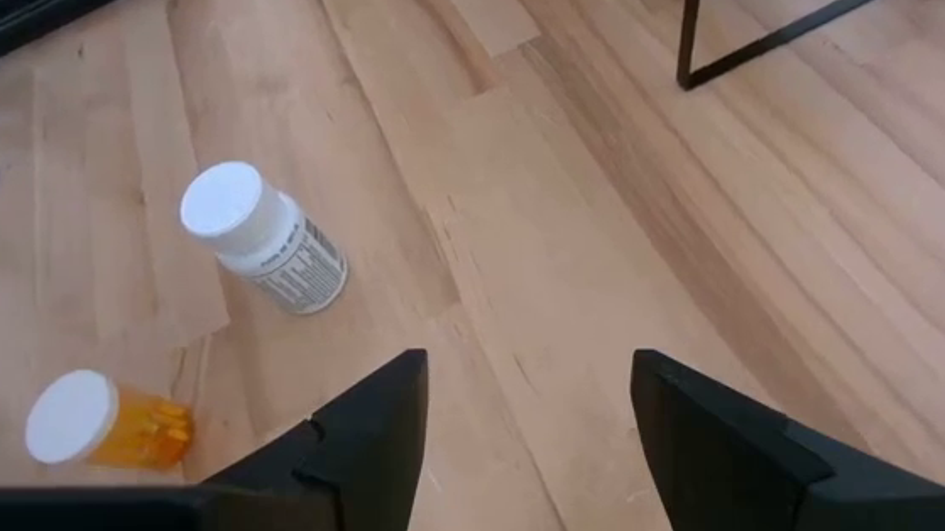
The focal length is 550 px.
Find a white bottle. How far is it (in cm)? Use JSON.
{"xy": [242, 215], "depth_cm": 25.8}
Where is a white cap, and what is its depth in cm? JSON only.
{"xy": [73, 413], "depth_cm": 26.4}
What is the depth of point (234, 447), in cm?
31.1
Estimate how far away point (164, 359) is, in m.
0.347
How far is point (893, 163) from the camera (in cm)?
30.0
